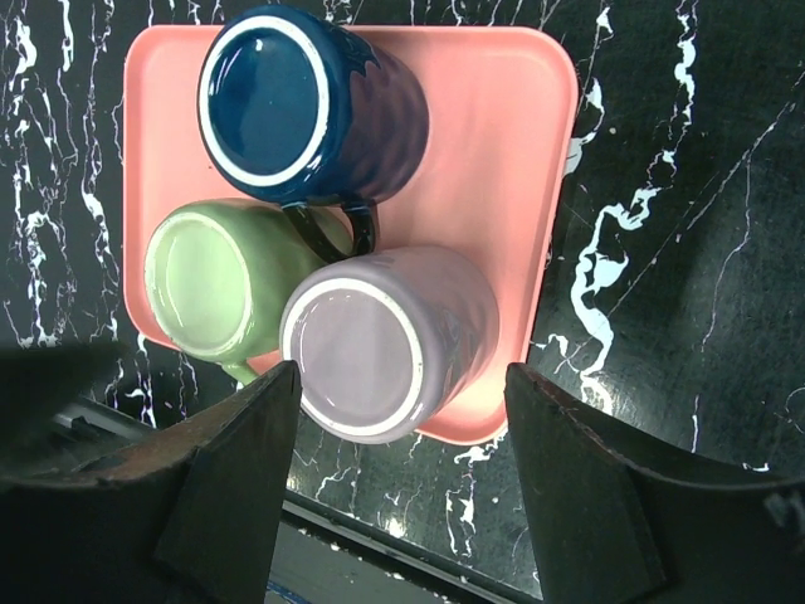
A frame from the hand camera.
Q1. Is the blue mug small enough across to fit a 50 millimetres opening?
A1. Nope.

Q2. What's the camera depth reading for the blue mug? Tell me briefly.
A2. 203 millimetres.

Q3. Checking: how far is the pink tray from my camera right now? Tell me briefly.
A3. It's 250 millimetres away.

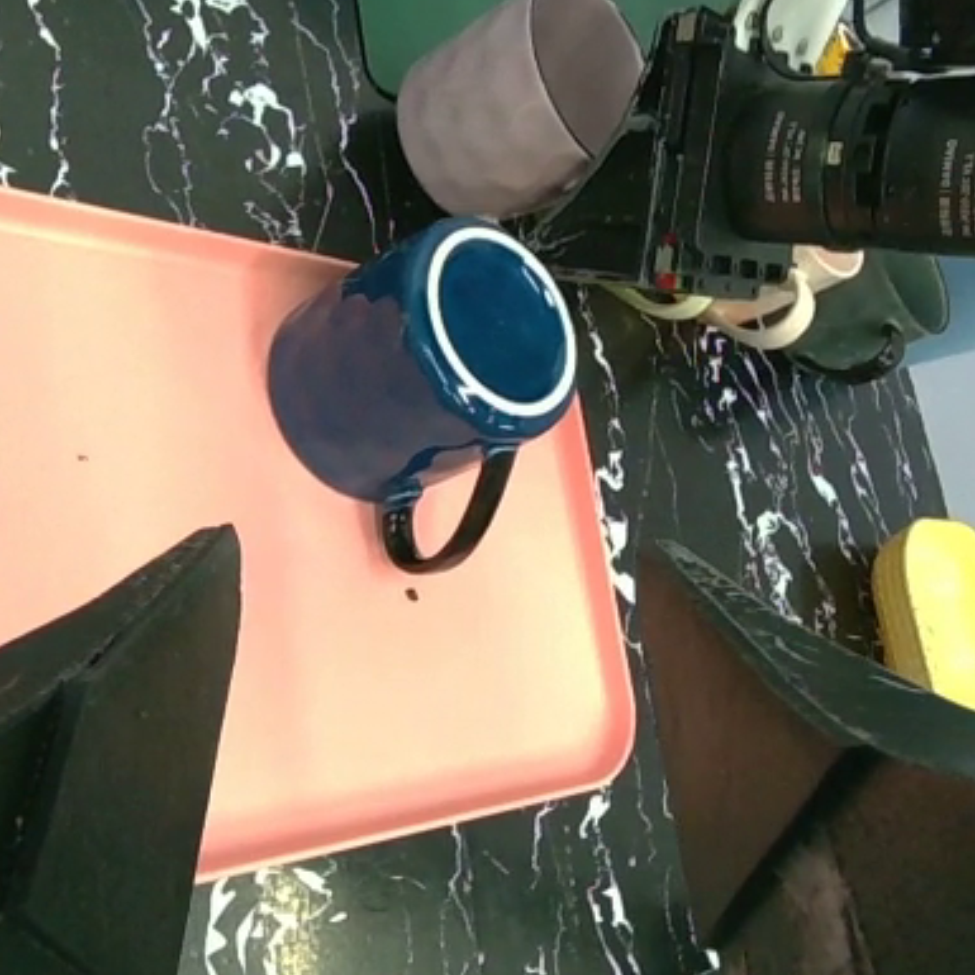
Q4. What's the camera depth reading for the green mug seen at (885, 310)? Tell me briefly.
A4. 584 millimetres.

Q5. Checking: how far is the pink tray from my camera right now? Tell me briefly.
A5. It's 316 millimetres away.

